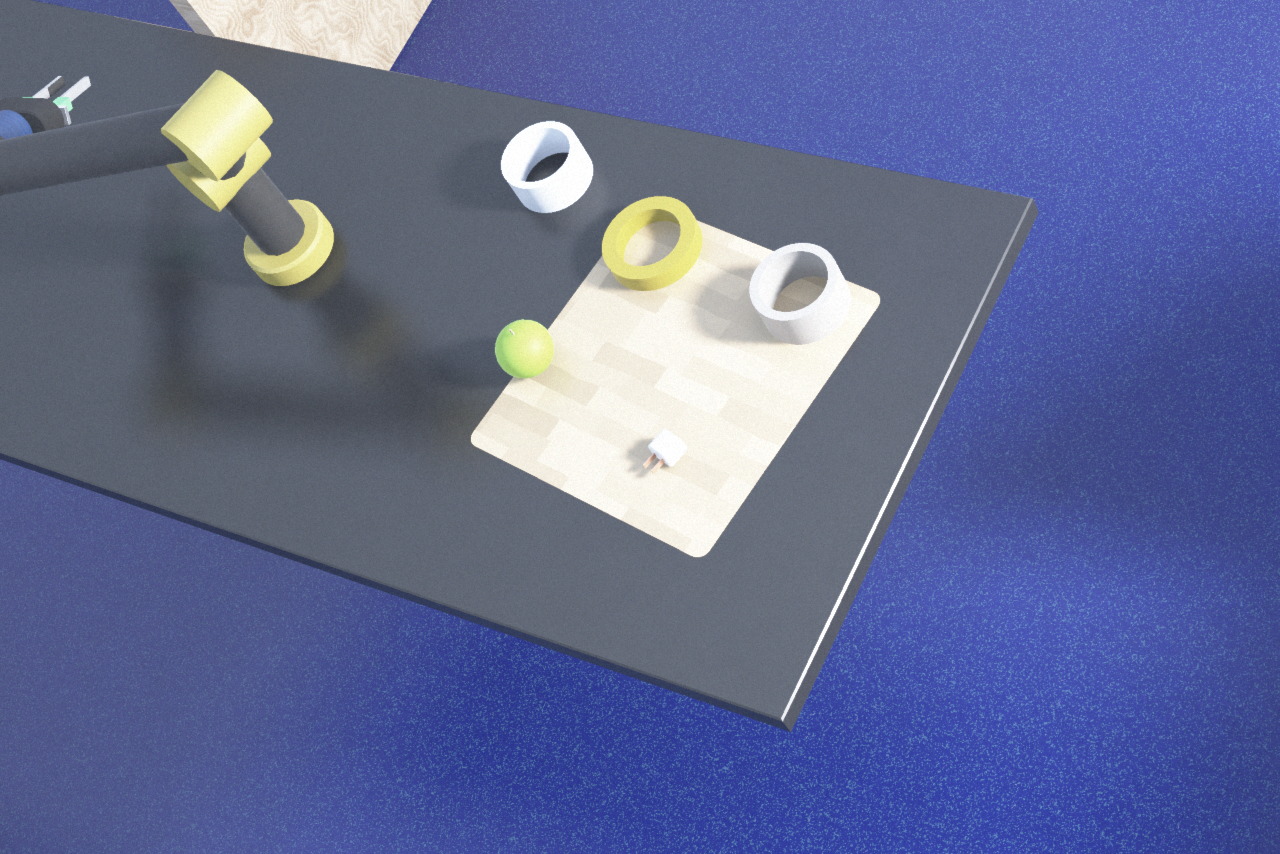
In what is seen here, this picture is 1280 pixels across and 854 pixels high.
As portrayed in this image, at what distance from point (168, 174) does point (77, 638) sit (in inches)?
39.57

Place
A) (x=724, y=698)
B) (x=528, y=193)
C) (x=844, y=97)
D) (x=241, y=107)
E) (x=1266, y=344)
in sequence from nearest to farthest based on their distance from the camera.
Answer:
(x=724, y=698) → (x=241, y=107) → (x=528, y=193) → (x=1266, y=344) → (x=844, y=97)

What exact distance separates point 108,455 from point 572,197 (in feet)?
2.038

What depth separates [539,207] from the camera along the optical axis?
2.716 m

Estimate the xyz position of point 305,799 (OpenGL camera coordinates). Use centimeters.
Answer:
(-47.7, -53.1, -339.6)

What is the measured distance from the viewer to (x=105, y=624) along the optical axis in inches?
145.54

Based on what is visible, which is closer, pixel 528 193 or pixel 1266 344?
pixel 528 193

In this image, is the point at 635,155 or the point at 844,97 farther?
the point at 844,97

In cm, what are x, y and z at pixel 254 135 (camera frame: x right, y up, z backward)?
(-40.8, 30.8, -252.0)

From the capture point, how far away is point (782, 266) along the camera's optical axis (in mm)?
2519

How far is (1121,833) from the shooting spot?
2.934 m

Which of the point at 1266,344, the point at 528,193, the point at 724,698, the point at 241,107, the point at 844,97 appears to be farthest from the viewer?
the point at 844,97

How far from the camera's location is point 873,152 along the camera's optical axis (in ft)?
11.883

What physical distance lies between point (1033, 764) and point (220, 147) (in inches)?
51.02

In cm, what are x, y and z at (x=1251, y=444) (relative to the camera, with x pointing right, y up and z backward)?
(80.6, -2.3, -314.1)

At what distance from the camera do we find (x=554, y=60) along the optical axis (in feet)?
13.017

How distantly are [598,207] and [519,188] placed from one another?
9.2 cm

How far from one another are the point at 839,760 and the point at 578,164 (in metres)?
0.913

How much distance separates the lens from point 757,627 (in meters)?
2.343

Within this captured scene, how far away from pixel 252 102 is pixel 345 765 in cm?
122.2

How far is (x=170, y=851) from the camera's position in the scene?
343.5 cm

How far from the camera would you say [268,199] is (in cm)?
273.1

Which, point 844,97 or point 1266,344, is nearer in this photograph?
point 1266,344
